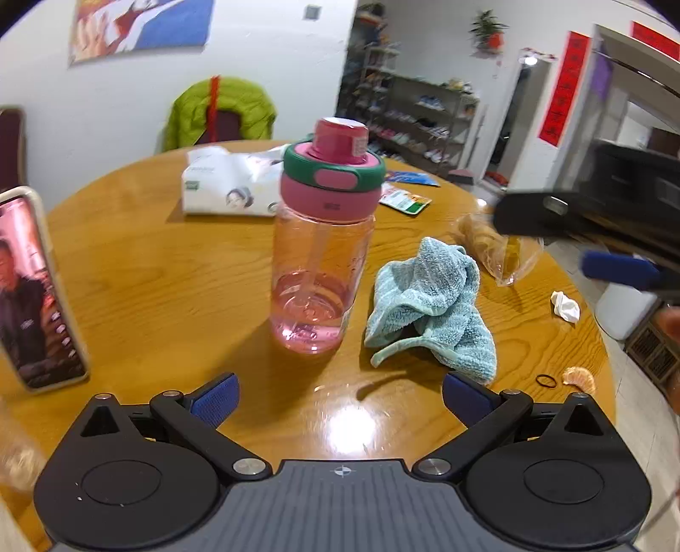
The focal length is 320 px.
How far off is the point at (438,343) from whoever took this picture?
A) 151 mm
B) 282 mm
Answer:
B
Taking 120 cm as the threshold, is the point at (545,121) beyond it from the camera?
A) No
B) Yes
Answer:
B
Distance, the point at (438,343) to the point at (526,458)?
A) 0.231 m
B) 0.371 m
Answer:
A
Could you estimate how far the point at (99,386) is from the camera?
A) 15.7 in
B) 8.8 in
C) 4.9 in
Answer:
B
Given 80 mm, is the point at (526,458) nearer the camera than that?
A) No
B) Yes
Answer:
B
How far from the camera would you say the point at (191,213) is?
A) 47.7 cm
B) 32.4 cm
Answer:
A
